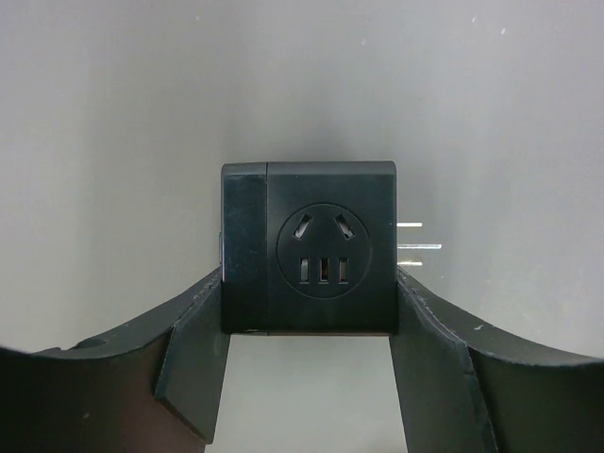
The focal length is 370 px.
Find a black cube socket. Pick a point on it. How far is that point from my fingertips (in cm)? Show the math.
Where the fingertips would meet: pixel (309, 274), depth ≈ 14.9 cm
Black cube socket: pixel (309, 235), depth ≈ 11.9 cm
Ahead = object depth - fingertip depth = 11.9 - 14.9 = -3.0 cm
Right of the fingertips ≈ 0.0 cm
Down from the fingertips ≈ -1.6 cm
Straight-line distance = √(ahead² + right² + down²) = √((-3.0)² + 0.0² + (-1.6)²) = 3.4 cm
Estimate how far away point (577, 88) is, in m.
0.17
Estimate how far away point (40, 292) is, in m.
0.20
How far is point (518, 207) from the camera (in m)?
0.17
